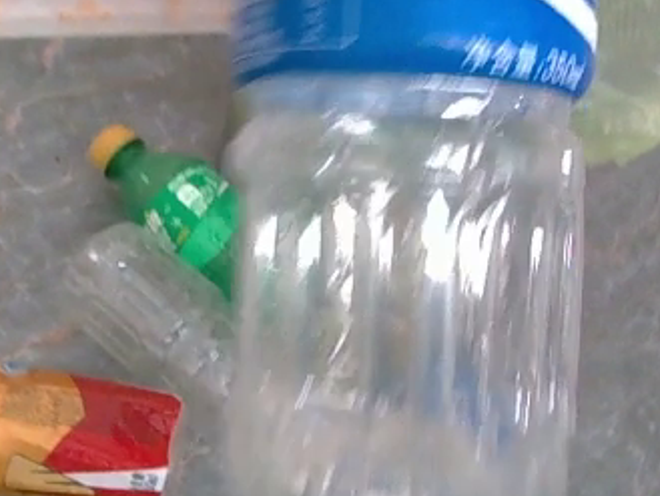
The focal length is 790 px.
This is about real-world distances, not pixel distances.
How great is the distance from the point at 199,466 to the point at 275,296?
1.050ft

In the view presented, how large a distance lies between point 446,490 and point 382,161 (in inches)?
1.91

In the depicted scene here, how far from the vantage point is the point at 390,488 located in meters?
0.114

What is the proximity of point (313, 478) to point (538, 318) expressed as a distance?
0.041m

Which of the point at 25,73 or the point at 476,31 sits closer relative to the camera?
the point at 476,31

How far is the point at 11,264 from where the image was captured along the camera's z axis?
45.0cm

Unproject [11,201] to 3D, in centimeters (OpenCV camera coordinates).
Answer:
(-19.4, -2.8, 47.6)

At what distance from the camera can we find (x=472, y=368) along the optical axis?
0.116 m

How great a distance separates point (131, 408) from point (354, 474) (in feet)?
0.872

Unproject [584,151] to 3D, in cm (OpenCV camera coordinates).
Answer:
(11.9, -4.5, 37.0)

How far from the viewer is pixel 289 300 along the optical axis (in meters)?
0.116

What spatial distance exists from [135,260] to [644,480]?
337 mm

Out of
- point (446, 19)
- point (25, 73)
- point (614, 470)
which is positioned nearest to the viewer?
point (446, 19)

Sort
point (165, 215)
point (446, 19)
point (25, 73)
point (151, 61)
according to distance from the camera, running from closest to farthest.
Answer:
point (446, 19), point (165, 215), point (25, 73), point (151, 61)

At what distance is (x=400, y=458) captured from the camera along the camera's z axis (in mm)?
114

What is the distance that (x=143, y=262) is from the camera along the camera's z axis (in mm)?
406

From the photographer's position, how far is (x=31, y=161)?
1.634 ft

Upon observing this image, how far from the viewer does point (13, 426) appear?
33.9 cm

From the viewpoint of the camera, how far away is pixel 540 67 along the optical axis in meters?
0.115

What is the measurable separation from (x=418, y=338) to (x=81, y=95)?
487 millimetres

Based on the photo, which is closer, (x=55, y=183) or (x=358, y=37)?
(x=358, y=37)

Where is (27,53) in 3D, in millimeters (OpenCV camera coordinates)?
(-218, -140, 556)

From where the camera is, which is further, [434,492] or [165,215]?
[165,215]
